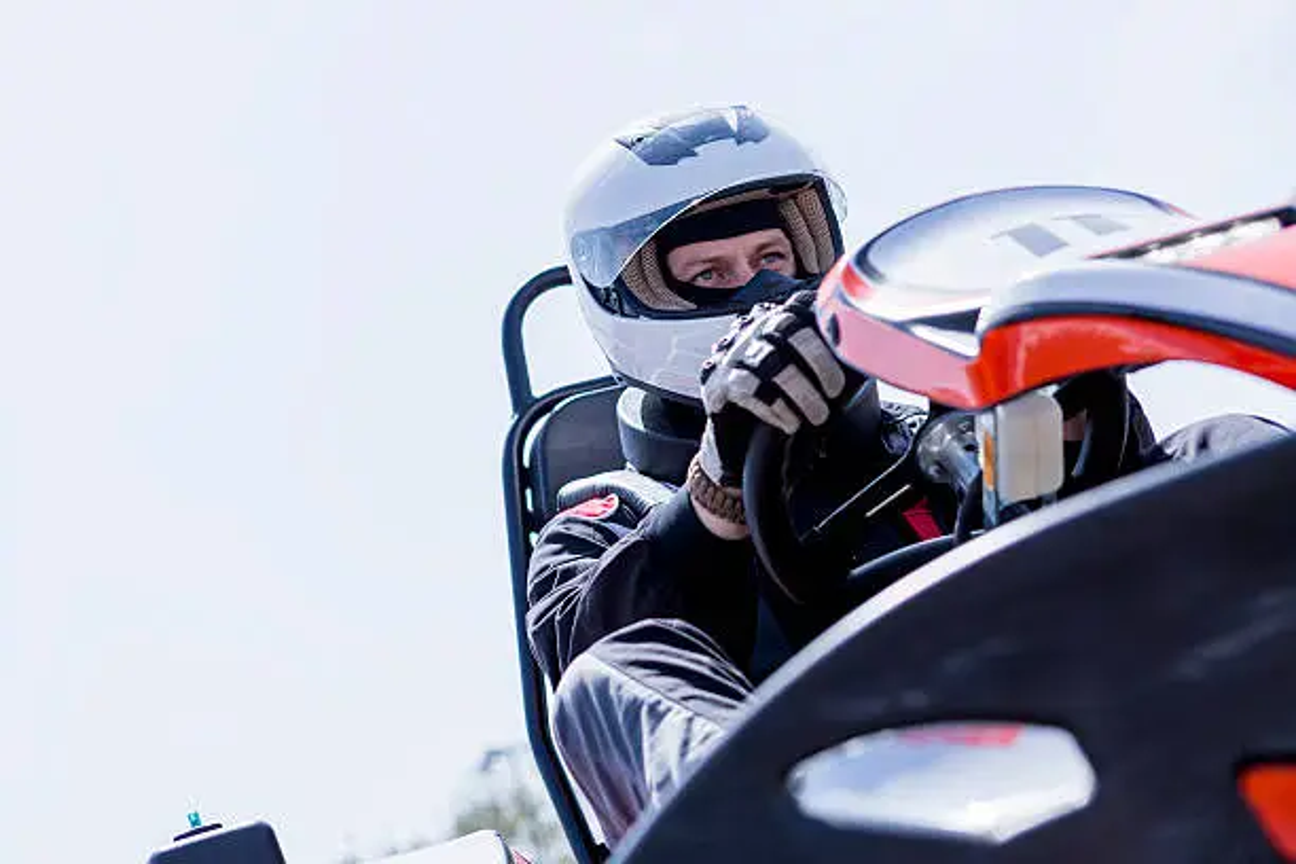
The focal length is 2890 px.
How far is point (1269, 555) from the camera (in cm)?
160.8
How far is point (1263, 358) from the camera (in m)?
1.695
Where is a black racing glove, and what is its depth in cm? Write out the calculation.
Position in the image: (763, 386)
Endpoints: (695, 496), (814, 293)
Apparent size = √((814 - 695)² + (496 - 293)²) = 235 px
Real size ≈ 18.8 cm
Depth = focal length · real size / apparent size = 2890 · 18.8 / 235 = 231.2 cm
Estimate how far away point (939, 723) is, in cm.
165.6
